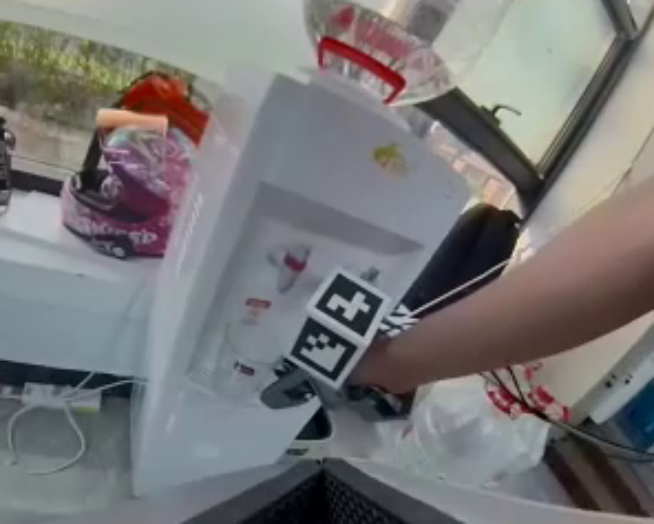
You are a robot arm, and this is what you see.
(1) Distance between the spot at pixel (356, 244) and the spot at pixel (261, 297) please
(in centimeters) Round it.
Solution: 14 centimeters
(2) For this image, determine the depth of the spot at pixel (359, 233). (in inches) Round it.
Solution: 16 inches
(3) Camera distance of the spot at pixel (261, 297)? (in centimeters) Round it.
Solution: 43 centimeters
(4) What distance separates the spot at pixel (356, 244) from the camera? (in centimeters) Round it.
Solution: 42 centimeters
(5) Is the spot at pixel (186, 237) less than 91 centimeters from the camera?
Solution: Yes
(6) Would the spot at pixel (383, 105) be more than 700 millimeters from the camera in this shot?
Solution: No
